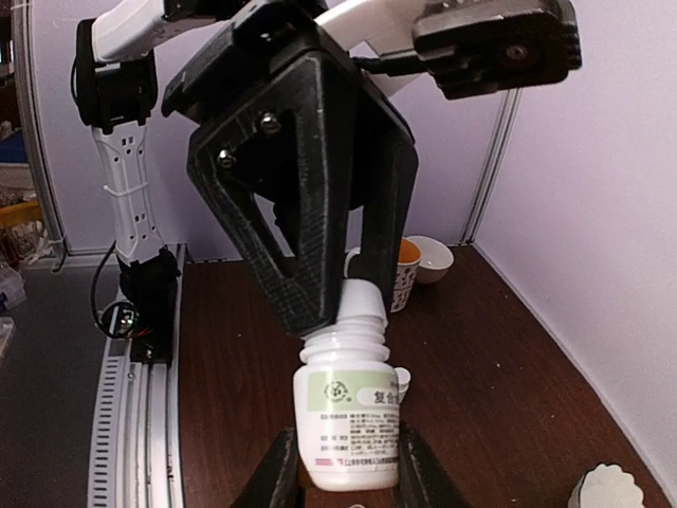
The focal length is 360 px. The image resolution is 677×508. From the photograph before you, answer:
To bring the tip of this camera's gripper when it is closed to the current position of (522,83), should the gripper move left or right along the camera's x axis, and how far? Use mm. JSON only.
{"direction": "right", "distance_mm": 62}

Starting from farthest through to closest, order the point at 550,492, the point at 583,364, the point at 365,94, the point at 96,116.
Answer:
the point at 583,364
the point at 550,492
the point at 96,116
the point at 365,94

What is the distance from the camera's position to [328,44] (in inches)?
4.09

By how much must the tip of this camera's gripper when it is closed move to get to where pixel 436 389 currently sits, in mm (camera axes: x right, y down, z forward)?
(145, 165, 434)

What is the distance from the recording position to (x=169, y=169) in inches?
24.91

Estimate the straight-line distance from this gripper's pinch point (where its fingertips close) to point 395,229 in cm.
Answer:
7.2

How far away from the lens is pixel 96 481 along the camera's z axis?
1.018ft

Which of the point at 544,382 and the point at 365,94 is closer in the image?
the point at 365,94

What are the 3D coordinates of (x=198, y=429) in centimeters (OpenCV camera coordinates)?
(-19.4, 23.8, 41.3)

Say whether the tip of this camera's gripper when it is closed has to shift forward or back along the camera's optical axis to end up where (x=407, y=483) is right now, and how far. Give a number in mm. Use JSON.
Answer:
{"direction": "back", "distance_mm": 22}

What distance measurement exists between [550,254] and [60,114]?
1.025 m

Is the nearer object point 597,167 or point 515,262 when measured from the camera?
point 597,167

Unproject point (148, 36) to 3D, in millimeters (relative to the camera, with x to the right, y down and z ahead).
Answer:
(-172, -190, 245)

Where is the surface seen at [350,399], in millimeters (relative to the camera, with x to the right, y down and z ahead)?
(2, 36, 81)

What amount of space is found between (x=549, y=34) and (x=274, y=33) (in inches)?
3.49

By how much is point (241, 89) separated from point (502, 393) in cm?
59.2

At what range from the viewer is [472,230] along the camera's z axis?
3.080ft

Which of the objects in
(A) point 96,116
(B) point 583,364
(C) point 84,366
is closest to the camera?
(A) point 96,116

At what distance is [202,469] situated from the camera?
0.369m

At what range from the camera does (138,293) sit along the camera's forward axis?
1.538 feet

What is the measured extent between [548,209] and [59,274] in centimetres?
104.8

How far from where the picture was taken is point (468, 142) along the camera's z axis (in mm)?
799

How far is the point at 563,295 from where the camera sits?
2.160 feet

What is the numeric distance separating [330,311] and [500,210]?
0.855 m

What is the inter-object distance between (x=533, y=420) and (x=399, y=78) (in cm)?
57.1

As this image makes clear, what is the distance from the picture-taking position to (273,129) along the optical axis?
106 mm
